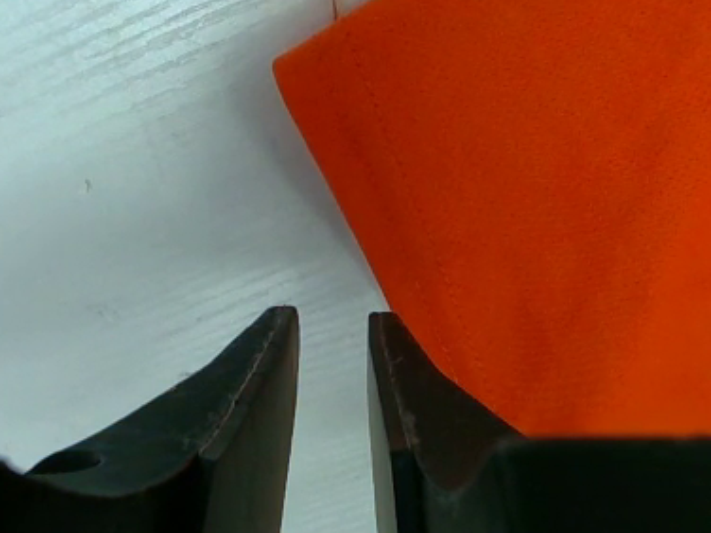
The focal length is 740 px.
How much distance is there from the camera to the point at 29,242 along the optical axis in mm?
169

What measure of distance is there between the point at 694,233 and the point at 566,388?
49 mm

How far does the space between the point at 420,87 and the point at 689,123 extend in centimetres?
6.1

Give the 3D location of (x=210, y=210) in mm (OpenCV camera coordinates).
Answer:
(-32, -13, 168)

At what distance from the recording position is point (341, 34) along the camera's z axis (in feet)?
0.491

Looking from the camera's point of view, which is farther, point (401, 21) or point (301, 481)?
point (301, 481)

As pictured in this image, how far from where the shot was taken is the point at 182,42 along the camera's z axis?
0.497 ft

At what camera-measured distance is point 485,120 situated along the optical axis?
159mm

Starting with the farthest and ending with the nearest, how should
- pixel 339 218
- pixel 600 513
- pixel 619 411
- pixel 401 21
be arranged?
pixel 619 411
pixel 339 218
pixel 401 21
pixel 600 513

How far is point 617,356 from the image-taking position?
18.4 cm

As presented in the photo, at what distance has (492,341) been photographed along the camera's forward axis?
0.590ft

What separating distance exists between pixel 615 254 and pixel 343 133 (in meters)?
0.070

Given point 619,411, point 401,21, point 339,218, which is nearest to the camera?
point 401,21

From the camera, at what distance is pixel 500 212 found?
16.8 cm

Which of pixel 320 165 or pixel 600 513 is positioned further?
pixel 320 165

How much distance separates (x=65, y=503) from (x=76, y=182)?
0.133 metres

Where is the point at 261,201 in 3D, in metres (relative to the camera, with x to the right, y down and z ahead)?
(-0.021, -0.015, 0.167)

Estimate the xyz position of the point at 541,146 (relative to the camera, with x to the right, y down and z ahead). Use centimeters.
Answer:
(4.2, -2.7, 16.2)

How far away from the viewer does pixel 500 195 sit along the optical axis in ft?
0.544

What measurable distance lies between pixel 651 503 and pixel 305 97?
0.437 feet

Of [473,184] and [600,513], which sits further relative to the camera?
[473,184]

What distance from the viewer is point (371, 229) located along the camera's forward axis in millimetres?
170
